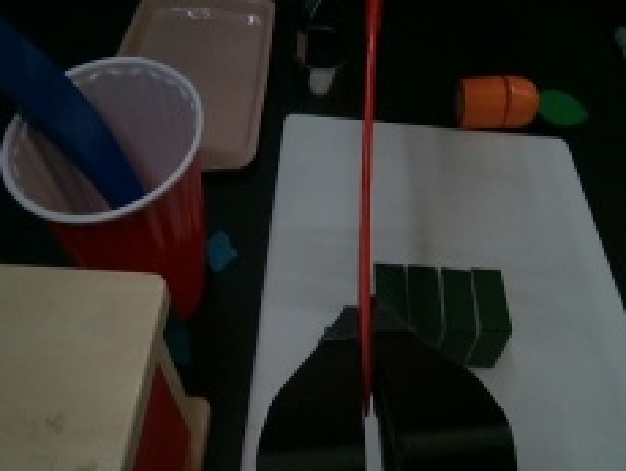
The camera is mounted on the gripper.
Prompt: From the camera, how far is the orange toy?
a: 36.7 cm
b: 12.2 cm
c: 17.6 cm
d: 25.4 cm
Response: a

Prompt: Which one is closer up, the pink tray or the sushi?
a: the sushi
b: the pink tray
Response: a

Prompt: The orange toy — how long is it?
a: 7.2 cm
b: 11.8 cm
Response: a

